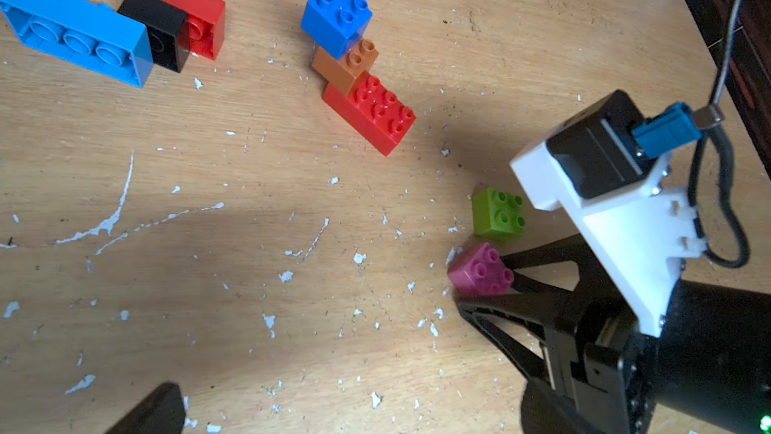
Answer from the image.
Counting only the direction the gripper points, the orange brick at (x=344, y=70) is ahead of the jaw tips by 17.6 centimeters.
Along the gripper's pointing direction, the blue brick at (x=79, y=31) lies ahead of the fingertips by 13.6 centimeters.
In the photo, the blue brick at (x=79, y=31) is found to the left of the gripper.
